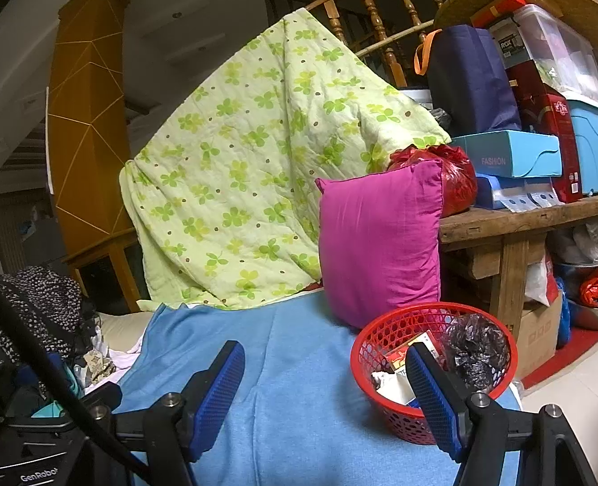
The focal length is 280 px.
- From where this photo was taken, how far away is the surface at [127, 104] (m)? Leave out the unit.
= 3.027
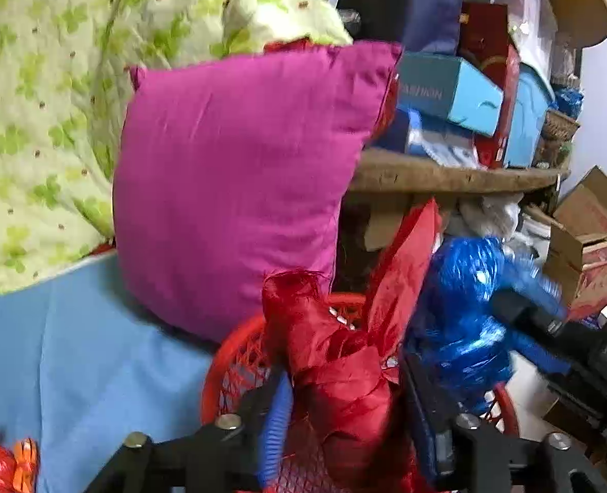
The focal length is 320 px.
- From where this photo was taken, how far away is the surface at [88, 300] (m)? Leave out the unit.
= 0.492
